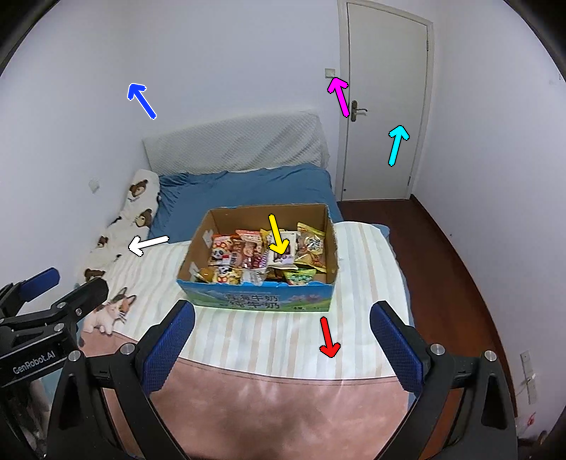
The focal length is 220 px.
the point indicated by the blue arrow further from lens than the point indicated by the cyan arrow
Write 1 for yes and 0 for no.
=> 0
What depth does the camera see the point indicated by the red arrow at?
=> The camera is 399 millimeters from the point indicated by the red arrow.
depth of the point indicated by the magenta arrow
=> Estimated at 1377 millimeters.
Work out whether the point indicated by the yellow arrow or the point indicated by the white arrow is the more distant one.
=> That's the point indicated by the white arrow.
